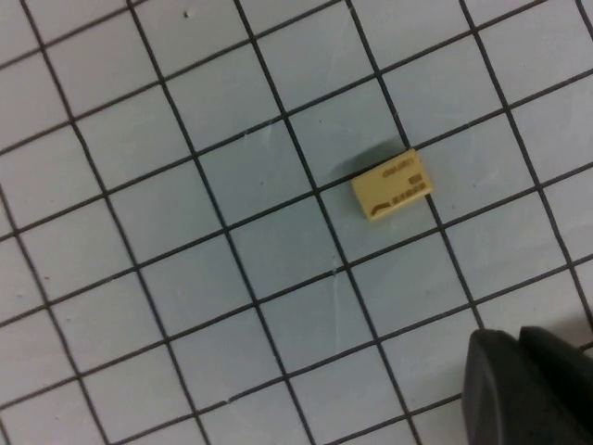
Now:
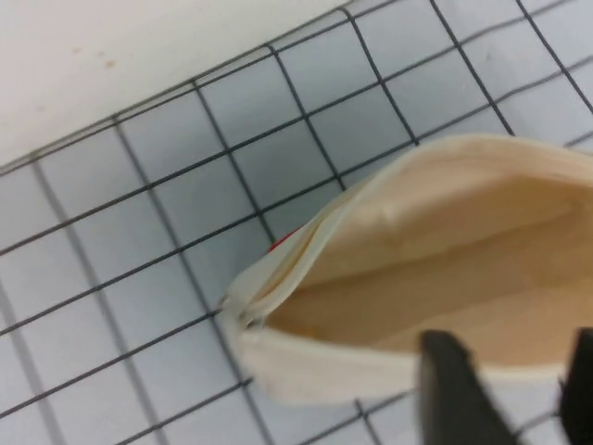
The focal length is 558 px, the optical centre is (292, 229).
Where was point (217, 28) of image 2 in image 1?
out of view
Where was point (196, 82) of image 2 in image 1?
out of view
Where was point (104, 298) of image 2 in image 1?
out of view
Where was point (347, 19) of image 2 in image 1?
out of view
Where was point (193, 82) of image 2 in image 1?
out of view
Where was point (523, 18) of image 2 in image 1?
out of view
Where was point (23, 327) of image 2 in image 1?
out of view
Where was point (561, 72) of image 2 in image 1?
out of view
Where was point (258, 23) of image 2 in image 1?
out of view
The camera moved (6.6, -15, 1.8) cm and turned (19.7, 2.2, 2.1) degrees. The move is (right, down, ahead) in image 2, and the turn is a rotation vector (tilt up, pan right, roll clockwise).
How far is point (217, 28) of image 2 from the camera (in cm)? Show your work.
In image 1: out of view, so can't triangulate
Depth: about 29.4 cm
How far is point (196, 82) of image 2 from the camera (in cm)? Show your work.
In image 1: out of view, so can't triangulate
Depth: about 33.7 cm
